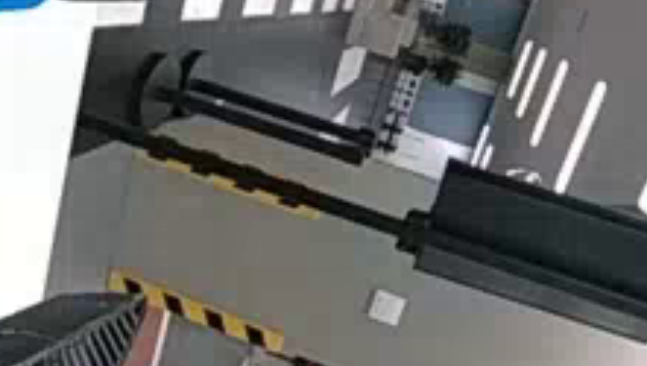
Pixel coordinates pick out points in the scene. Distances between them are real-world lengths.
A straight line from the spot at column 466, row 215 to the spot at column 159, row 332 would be 2.42 meters long.
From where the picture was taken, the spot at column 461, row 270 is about 1.70 meters away.
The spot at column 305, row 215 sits 2.49 meters from the camera.
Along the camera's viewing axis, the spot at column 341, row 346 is 2.59 meters out.
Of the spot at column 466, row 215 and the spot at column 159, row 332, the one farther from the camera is the spot at column 159, row 332.
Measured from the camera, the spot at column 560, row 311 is 1.70 meters away.
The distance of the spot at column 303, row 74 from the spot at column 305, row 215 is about 2.69 meters.
